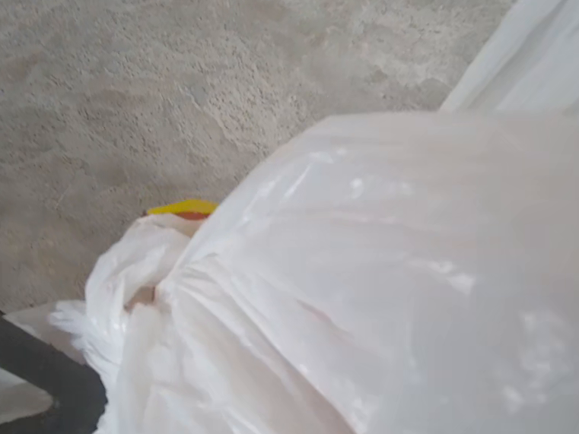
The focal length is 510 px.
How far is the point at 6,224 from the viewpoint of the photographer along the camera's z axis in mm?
249

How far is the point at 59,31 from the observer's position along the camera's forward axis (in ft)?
0.922

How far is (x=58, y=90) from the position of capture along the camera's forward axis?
27.0 centimetres

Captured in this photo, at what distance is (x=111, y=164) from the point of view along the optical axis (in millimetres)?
253

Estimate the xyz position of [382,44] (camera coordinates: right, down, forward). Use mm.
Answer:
(44, -75, 255)

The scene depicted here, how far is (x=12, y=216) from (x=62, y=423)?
15.2 centimetres

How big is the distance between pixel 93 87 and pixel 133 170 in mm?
50

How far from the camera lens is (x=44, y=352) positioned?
0.125m

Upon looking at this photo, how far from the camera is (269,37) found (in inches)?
10.39

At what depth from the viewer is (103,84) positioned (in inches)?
10.54

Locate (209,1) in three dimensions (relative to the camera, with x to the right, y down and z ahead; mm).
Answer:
(-41, -100, 275)

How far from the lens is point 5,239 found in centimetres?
24.6

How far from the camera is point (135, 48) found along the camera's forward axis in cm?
27.2

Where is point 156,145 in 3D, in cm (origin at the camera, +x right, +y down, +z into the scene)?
(-6.5, -3.0, 25.3)

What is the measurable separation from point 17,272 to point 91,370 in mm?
131
